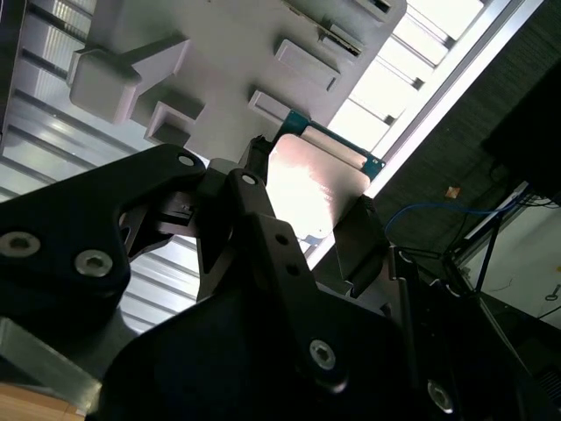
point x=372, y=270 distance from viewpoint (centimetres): 13
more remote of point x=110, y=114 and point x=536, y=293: point x=536, y=293
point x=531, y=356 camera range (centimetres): 151
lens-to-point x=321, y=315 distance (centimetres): 7
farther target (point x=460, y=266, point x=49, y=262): point x=460, y=266
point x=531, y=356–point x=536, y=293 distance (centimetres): 38
